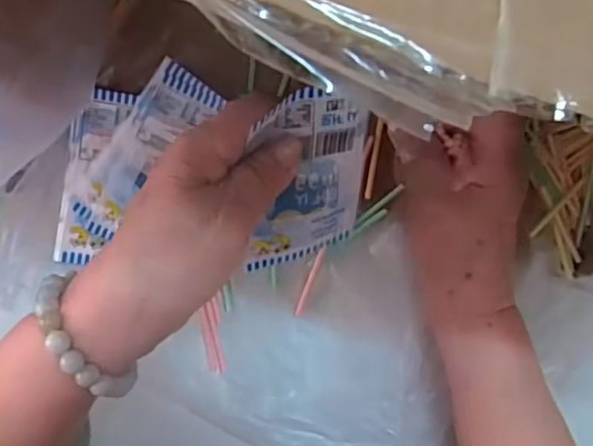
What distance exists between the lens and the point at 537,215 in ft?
1.288

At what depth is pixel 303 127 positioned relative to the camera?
0.284 meters

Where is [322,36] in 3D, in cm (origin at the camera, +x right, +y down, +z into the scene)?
(0.5, -3.6, 11.5)

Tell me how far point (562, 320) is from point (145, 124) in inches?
11.48

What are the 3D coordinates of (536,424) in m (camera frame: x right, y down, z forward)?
(0.131, 0.110, 0.339)

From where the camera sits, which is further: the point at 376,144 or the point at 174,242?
the point at 376,144

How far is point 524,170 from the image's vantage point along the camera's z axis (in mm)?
323

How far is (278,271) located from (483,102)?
0.270m

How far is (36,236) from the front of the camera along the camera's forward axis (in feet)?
1.137

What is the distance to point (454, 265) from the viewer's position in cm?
32.9

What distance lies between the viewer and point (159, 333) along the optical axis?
0.249 m

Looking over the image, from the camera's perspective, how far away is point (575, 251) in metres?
0.405

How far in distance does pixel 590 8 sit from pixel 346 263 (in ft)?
0.871

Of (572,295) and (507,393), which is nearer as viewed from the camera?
(507,393)

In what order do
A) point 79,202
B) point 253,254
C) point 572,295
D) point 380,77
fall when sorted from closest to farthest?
point 380,77, point 253,254, point 79,202, point 572,295

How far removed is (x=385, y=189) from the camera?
1.260 ft

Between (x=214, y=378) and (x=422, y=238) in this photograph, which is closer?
(x=422, y=238)

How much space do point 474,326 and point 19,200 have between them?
262 millimetres

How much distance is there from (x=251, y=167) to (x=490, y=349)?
0.555 feet

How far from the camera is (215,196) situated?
0.835ft

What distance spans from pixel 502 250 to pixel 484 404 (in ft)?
0.294

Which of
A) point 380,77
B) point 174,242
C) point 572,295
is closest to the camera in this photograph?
point 380,77

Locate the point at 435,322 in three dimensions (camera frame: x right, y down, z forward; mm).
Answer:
(78, 56, 345)
